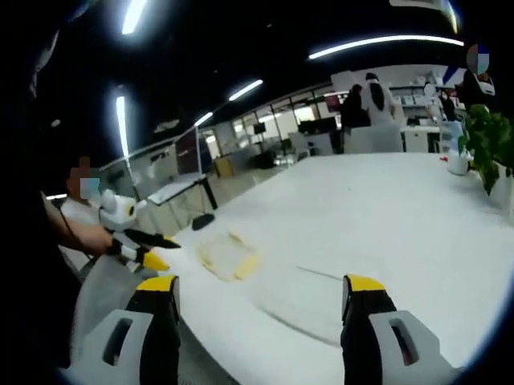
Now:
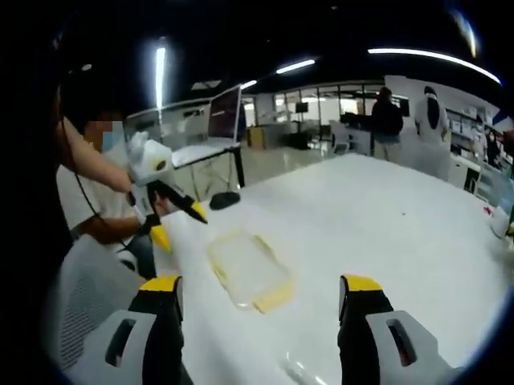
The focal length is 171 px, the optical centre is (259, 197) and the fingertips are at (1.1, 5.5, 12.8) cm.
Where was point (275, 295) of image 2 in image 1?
[248, 266]
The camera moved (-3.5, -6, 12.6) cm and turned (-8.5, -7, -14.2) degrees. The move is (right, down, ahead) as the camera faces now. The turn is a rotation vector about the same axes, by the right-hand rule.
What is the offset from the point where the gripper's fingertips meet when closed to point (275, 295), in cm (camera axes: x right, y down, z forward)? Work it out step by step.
Match in image 1: (248, 266)
Lens distortion: too large to triangulate
Estimated depth ~ 23.3 cm
Right of the camera ~ 2.5 cm
Down from the camera ~ 15.2 cm
From the fingertips = (right, down, depth) - fingertips = (2.5, 15.2, 23.3) - (1.1, 5.5, 12.8) = (1.4, 9.7, 10.5) cm
Between the fingers? no
